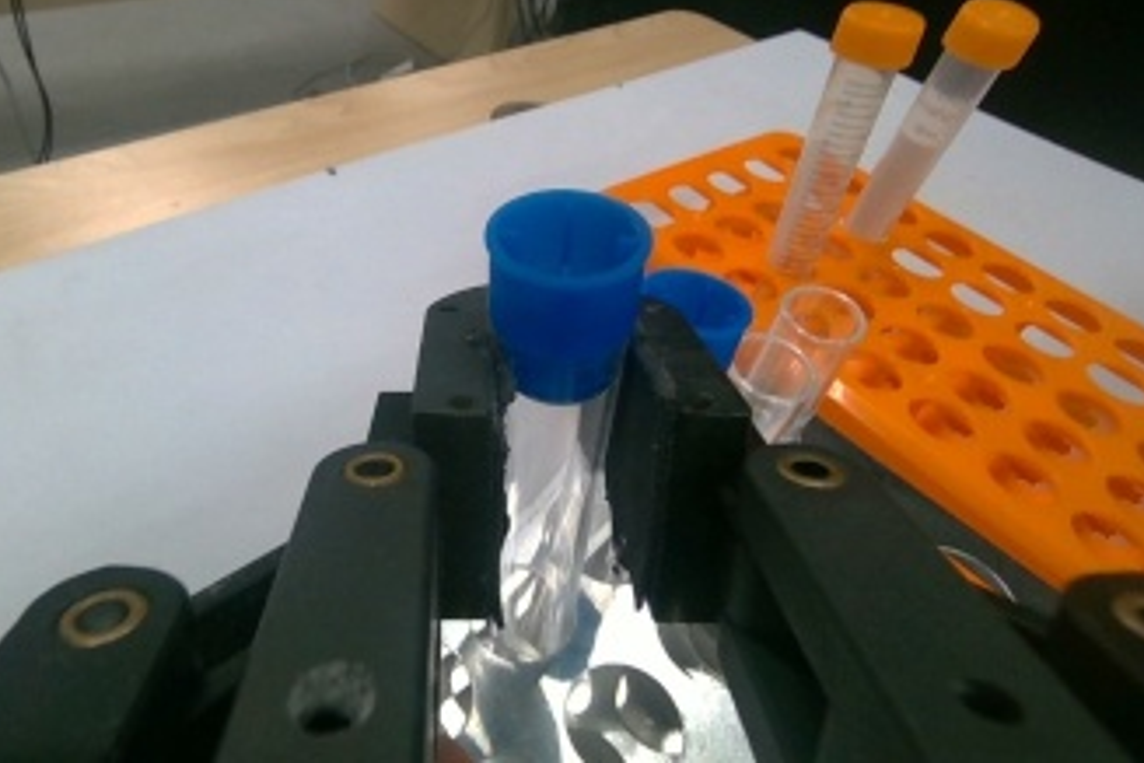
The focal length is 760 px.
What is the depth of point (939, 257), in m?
0.268
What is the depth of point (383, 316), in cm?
28.9
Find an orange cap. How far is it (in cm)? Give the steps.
Pixel: (995, 26)
Endpoints: (955, 14), (1024, 48)
Size in the image = sqrt((1024 - 955)**2 + (48 - 14)**2) = 77 px
Actual size ~ 2.1 cm
Distance from the camera = focal length * actual size / size in the image = 760 * 2.1 / 77 = 20.7 cm
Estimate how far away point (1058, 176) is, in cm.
42.4
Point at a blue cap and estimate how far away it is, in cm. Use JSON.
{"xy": [708, 299], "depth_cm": 9.6}
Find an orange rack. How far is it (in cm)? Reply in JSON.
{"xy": [1026, 404], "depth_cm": 21.7}
